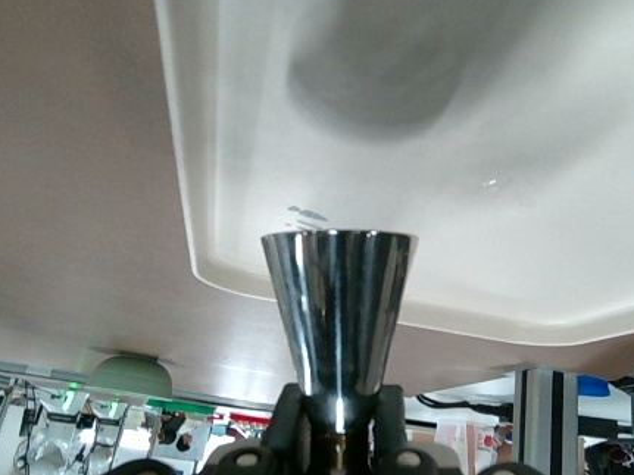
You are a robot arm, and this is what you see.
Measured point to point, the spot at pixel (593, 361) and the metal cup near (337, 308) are 32.7cm apart.
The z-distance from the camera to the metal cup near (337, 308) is 13.1cm.
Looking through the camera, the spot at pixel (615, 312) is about 28.4cm away.
